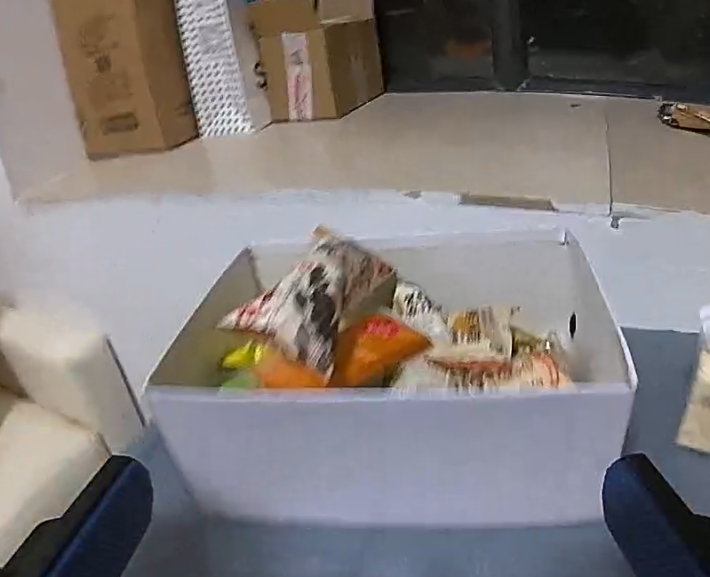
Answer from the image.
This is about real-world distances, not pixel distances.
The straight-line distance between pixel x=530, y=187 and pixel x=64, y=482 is 820 millimetres.
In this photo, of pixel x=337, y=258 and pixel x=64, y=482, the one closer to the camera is pixel x=337, y=258.
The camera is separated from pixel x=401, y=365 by 382 millimetres.
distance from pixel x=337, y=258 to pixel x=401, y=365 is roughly 88 millimetres
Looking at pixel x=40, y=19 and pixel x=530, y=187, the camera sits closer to pixel x=530, y=187.
